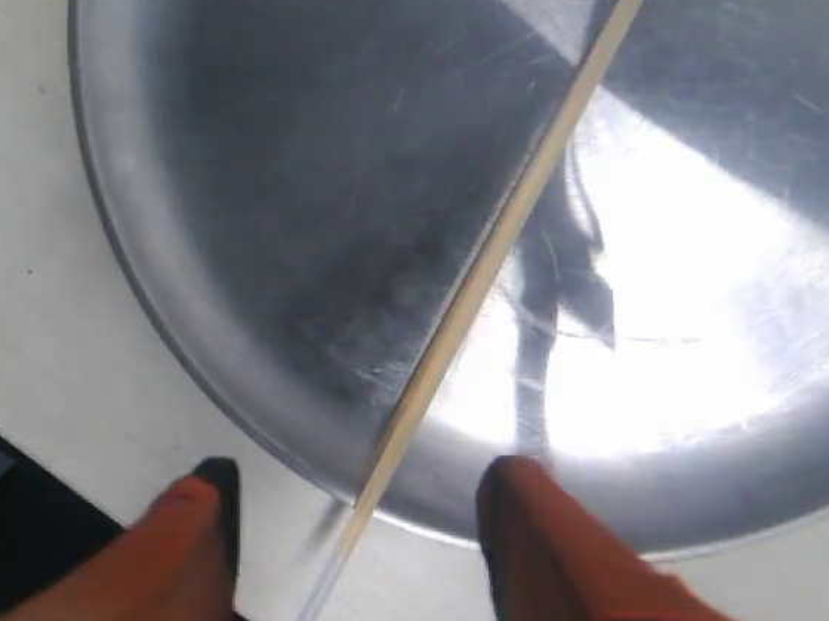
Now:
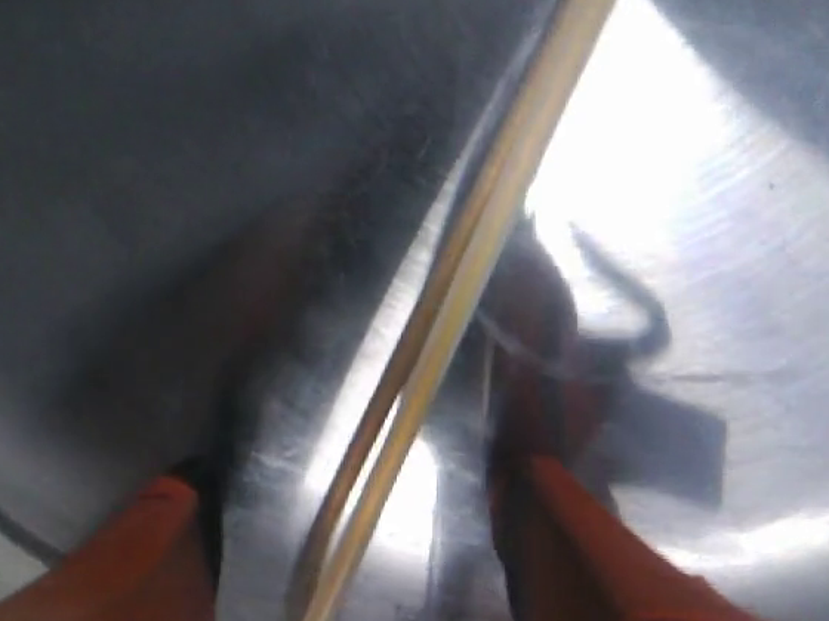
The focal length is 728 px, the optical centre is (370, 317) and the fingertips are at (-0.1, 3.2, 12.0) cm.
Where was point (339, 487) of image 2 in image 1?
[407, 393]
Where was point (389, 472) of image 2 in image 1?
[432, 381]
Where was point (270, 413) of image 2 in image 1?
[367, 344]
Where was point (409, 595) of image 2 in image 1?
[442, 469]
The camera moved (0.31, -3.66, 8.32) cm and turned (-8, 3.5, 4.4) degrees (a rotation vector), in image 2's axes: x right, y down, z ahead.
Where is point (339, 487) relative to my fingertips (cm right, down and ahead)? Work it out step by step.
Same point in image 1: (407, 393)
Lens distortion: small
With the camera's turn undone = (407, 393) rotated by (8, -3.5, -4.4) degrees = (364, 290)
Disparity in y = 290 - 487 = -197 px
Pixels from centre = 290 - 317 = -27 px
Depth = (focal length × move down - pixels from centre × move ahead) / disparity = (728 × (-3.66) - (-27) × 8.32) / (-197) = (-2664.48 - (-224.64)) / (-197) = -2439.84 / (-197) = 12.4 cm
Right of the camera = (x - centre x) × depth / focal length = (339 - 370) × 12.4 / 728 = -0.5 cm
Down from the camera = (y - centre y) × depth / focal length = (487 - 317) × 12.4 / 728 = 2.9 cm
From the fingertips = (right, down, depth) - fingertips = (-0.5, 2.9, 12.4) - (-0.1, 3.2, 12.0) = (-0.4, -0.3, 0.4) cm
Between the fingers? yes
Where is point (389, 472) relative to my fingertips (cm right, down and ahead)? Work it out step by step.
Same point in image 1: (432, 381)
Lens distortion: small
With the camera's turn undone = (432, 381) rotated by (8, -3.5, -4.4) degrees = (388, 276)
Disparity in y = 276 - 472 = -196 px
Pixels from centre = 276 - 317 = -41 px
Depth = (focal length × move down - pixels from centre × move ahead) / disparity = (728 × (-3.66) - (-41) × 8.32) / (-196) = (-2664.48 - (-341.12)) / (-196) = -2323.36 / (-196) = 11.9 cm
Right of the camera = (x - centre x) × depth / focal length = (389 - 370) × 11.9 / 728 = 0.3 cm
Down from the camera = (y - centre y) × depth / focal length = (472 - 317) × 11.9 / 728 = 2.5 cm
From the fingertips = (right, down, depth) - fingertips = (0.3, 2.5, 11.9) - (-0.1, 3.2, 12.0) = (0.4, -0.7, -0.1) cm
Between the fingers? yes
